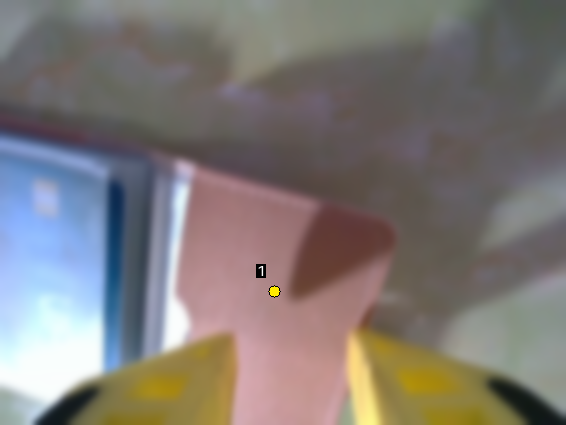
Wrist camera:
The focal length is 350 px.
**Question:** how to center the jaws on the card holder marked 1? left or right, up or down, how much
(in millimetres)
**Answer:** left by 5, up by 2

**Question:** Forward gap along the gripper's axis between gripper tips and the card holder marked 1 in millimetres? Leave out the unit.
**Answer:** 22

